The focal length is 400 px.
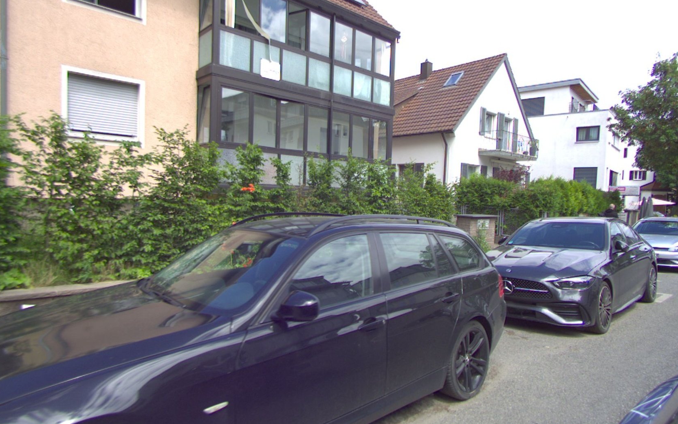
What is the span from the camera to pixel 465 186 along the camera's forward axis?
635 inches

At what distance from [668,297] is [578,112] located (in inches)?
1011

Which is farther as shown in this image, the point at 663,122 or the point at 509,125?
the point at 509,125

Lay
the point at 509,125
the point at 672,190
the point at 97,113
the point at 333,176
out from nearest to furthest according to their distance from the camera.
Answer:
the point at 333,176 < the point at 97,113 < the point at 509,125 < the point at 672,190

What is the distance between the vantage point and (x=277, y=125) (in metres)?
10.9

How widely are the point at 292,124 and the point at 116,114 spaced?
5.73m

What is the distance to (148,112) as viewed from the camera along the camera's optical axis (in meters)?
9.35

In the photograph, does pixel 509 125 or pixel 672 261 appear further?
pixel 509 125

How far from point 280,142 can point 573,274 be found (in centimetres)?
982

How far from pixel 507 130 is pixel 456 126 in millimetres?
2920

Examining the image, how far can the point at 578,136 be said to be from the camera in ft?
96.0

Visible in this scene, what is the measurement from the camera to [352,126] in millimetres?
14731

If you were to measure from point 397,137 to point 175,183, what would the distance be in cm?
1703

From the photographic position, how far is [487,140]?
2083cm

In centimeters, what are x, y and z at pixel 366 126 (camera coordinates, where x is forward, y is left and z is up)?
(1452, -98, 296)

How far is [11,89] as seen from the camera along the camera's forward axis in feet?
24.9

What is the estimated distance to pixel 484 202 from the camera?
51.3 feet

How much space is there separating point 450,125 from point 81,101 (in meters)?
14.9

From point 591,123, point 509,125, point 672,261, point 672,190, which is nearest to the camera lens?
point 672,261

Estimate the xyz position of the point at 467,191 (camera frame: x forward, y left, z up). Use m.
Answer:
(16.28, -5.09, 0.78)

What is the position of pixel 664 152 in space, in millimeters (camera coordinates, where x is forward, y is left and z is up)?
(15846, -12215, 2169)

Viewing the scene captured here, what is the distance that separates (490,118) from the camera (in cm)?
2174

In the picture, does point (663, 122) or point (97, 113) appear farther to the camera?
point (663, 122)
